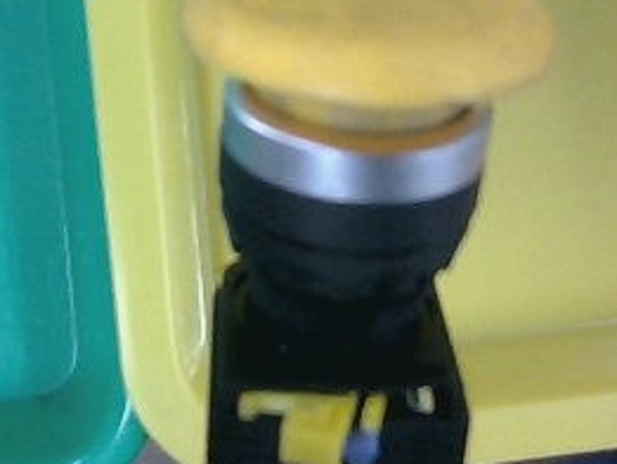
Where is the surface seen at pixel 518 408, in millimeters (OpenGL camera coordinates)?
(52, -43, -281)

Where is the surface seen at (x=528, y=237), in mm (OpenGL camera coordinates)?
(59, -1, -304)

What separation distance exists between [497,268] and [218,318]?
0.18 meters

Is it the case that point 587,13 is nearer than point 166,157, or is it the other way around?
point 166,157

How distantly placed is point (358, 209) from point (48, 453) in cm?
18.2

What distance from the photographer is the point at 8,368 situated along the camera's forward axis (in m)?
0.29

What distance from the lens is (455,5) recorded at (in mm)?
121

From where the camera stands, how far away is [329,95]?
10.9 centimetres

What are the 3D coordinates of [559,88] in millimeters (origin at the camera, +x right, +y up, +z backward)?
(67, 38, -298)

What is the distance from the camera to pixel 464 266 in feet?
0.99

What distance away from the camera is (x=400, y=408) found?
0.12 metres

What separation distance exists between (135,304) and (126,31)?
6.4 cm

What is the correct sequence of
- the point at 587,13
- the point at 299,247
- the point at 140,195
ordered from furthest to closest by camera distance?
1. the point at 587,13
2. the point at 140,195
3. the point at 299,247

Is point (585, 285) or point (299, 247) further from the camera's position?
point (585, 285)

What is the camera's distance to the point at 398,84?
0.11 metres

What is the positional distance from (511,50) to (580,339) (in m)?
0.20

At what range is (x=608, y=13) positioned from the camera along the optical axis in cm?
29.7

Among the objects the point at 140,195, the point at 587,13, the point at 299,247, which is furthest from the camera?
the point at 587,13

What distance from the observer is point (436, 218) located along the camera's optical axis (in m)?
0.12

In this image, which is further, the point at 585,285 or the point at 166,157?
the point at 585,285

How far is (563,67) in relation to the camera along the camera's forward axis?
29.7 centimetres

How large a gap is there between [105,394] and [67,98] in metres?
0.07
